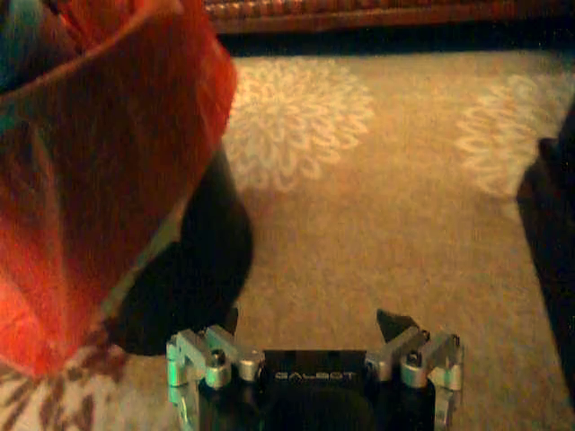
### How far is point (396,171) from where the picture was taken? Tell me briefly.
Around 498 millimetres.

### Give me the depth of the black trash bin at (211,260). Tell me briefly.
Roughly 357 millimetres.

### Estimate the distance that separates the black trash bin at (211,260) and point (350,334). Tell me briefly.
Estimated: 179 millimetres.

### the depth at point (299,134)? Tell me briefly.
607 millimetres, roughly.

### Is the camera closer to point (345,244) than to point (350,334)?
Nope.

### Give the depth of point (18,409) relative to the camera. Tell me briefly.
Close to 348 millimetres.

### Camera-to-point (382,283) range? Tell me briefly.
Its depth is about 378 millimetres.

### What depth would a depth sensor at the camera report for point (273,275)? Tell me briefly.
Approximately 410 millimetres.

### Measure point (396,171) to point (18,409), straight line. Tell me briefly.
Around 573 millimetres.

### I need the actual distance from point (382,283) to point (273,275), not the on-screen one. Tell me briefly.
It comes to 147 millimetres.

